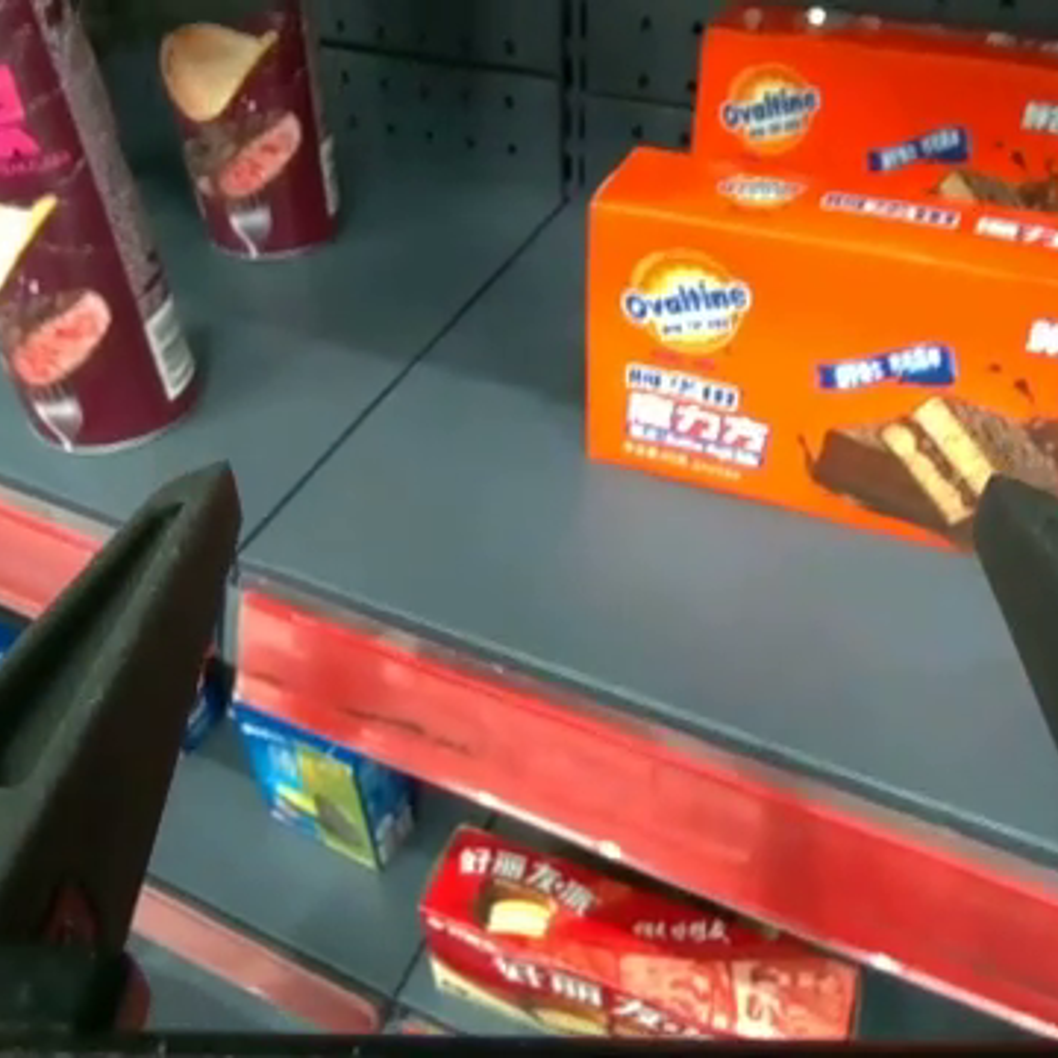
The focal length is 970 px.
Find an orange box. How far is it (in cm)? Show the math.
Position in the image: (865, 351)
Edges: (880, 528), (931, 202)
Span in the image = sqrt((931 - 880)^2 + (528 - 202)^2) = 330 px
Physical span: about 10.6 cm
Depth = focal length * physical span / span in the image = 970 * 10.6 / 330 = 31.2 cm
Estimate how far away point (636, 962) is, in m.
0.51
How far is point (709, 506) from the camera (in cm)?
34.0
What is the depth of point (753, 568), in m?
0.32
